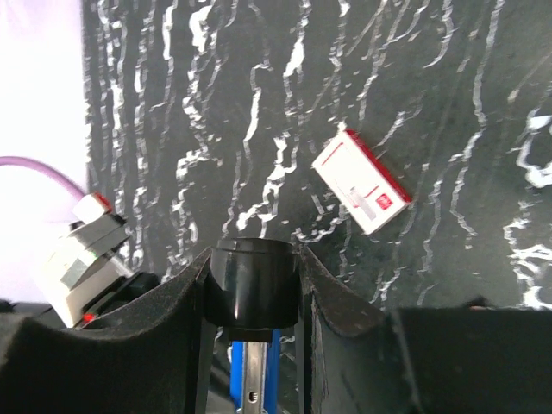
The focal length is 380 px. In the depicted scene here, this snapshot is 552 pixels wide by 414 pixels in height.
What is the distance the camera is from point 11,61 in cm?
50.2

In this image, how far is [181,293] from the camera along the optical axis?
94mm

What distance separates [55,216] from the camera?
63.2 cm

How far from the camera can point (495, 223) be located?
228 millimetres

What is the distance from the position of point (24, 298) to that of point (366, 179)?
0.664 meters

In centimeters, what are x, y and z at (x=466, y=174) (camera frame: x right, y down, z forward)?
(11.9, -2.0, 23.4)

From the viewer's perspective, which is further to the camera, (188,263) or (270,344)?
(188,263)

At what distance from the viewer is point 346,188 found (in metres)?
0.274

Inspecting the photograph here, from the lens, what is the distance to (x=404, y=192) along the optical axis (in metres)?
0.261

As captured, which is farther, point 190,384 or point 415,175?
point 415,175

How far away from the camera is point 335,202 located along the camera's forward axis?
0.302m

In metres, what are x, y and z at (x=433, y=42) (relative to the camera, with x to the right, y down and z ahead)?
(0.097, -0.102, 0.231)

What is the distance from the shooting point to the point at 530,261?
219 millimetres

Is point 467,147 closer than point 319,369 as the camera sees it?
No

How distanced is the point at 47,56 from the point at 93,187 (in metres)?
0.199

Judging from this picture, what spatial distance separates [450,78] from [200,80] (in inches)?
9.57

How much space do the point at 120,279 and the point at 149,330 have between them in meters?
0.246
